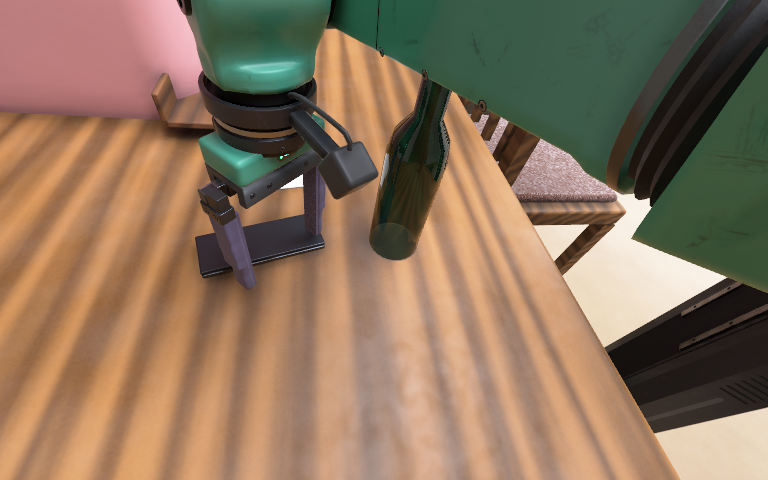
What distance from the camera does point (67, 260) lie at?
1.068 feet

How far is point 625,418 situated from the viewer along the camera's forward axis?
0.314m

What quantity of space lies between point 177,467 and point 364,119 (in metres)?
0.517

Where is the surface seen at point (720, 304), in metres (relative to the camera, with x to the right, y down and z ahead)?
(0.525, 0.101, 0.512)

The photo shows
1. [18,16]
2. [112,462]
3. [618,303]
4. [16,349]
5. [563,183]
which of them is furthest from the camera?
[618,303]

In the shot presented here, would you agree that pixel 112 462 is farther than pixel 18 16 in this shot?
No

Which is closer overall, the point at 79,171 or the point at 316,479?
the point at 316,479

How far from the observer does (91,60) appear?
1.356 feet

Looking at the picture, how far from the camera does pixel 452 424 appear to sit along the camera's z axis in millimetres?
286

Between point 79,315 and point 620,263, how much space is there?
1.901 meters

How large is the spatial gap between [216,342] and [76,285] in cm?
14.9

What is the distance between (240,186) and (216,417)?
0.188 meters

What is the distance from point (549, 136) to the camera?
9.8 centimetres

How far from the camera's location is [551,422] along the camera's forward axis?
30.1cm

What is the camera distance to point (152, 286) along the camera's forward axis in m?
0.322

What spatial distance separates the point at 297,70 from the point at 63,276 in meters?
0.318

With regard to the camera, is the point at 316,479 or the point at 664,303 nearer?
the point at 316,479

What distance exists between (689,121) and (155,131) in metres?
0.573

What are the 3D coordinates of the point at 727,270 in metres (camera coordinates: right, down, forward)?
(0.076, 0.007, 0.072)

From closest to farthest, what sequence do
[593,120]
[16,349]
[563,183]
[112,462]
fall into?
[593,120], [112,462], [16,349], [563,183]

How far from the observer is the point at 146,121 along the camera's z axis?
1.569 ft

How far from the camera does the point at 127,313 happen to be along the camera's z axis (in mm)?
302

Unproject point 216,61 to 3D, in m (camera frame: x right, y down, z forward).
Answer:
(-0.084, -0.090, 0.165)
